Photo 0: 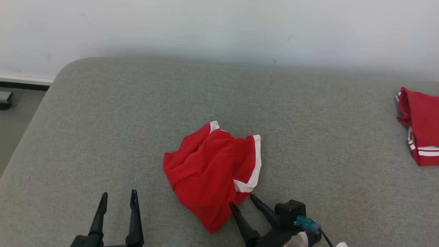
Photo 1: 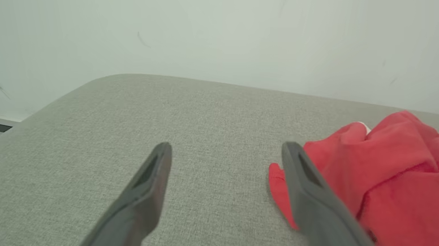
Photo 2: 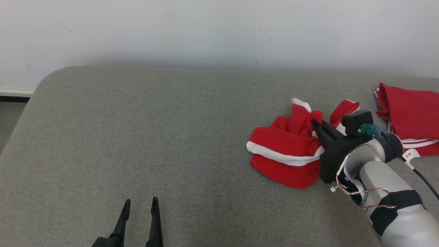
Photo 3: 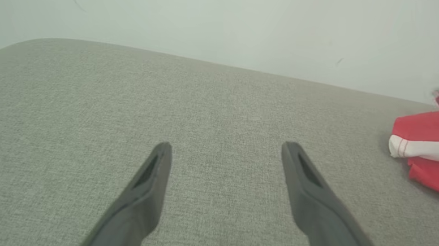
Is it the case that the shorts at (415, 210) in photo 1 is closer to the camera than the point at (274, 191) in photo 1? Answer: yes
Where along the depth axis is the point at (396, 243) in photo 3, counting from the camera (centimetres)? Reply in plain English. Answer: Relative to the camera, the point at (396, 243) in photo 3 sits at a depth of 20.5 centimeters.
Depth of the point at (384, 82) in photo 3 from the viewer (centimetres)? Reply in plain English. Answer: In camera coordinates, the point at (384, 82) in photo 3 has a depth of 63.3 centimeters.
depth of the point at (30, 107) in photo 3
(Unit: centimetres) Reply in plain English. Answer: Measured from the camera, the point at (30, 107) in photo 3 is 27.9 centimeters away.
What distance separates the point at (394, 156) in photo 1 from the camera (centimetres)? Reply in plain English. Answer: From the lens, the point at (394, 156) in photo 1 is about 15.6 centimeters away.
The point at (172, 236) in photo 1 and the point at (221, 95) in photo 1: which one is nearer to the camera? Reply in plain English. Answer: In the depth comparison of the point at (172, 236) in photo 1 and the point at (221, 95) in photo 1, the closer one is the point at (172, 236) in photo 1.
